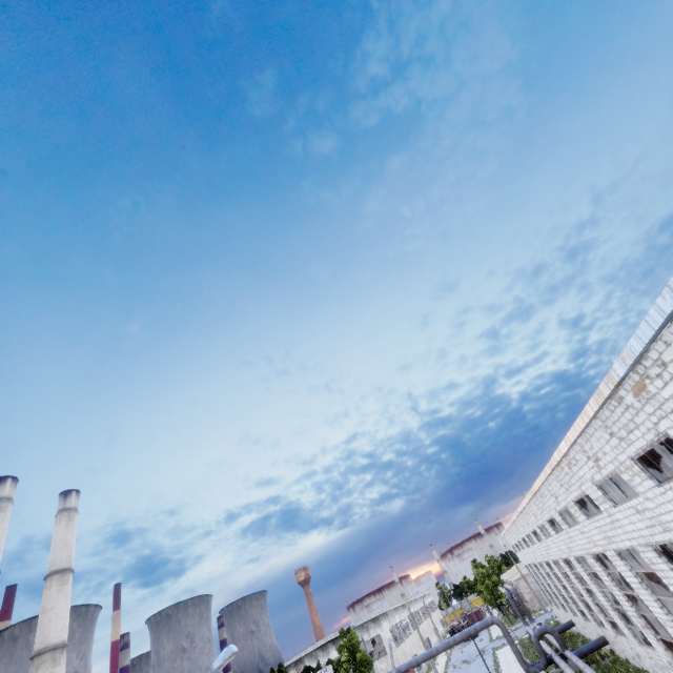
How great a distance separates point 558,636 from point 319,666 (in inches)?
973

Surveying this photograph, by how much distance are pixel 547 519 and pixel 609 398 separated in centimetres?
2030

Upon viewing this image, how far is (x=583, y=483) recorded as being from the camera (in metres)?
16.2

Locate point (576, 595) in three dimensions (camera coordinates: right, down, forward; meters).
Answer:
(20.95, 22.60, 29.34)

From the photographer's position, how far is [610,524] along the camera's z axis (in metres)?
15.8

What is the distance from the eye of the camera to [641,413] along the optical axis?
10.0 m

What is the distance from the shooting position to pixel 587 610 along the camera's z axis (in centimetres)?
2867

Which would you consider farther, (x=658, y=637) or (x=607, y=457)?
(x=658, y=637)

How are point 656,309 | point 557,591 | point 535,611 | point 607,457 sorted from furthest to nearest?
point 535,611 > point 557,591 > point 607,457 > point 656,309

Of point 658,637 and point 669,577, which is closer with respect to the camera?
point 669,577

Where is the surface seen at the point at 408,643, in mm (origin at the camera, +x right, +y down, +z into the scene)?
(12155, 51724, 56781)

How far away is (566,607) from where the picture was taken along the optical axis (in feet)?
119

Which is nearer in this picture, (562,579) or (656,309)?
(656,309)

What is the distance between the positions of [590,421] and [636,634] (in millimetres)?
20200

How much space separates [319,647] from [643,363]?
6503 centimetres

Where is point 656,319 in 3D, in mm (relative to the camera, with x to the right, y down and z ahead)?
(7230, -392, 7598)

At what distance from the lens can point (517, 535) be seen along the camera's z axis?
4059 centimetres

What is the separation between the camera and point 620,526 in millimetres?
14977

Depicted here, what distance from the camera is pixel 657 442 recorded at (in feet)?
33.4

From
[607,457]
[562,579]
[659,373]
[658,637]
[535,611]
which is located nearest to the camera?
[659,373]

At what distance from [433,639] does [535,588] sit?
101 feet

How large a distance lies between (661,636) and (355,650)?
102 ft

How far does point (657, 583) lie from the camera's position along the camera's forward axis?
16453 millimetres
